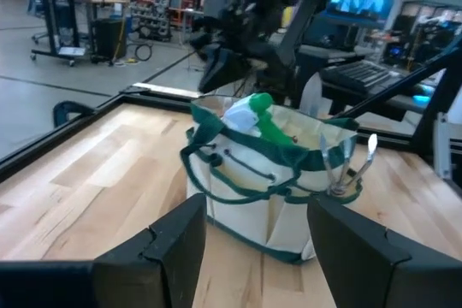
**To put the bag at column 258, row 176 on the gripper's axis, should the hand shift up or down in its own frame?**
The gripper should go down.

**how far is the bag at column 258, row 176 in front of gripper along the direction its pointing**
Around 146 mm to go.

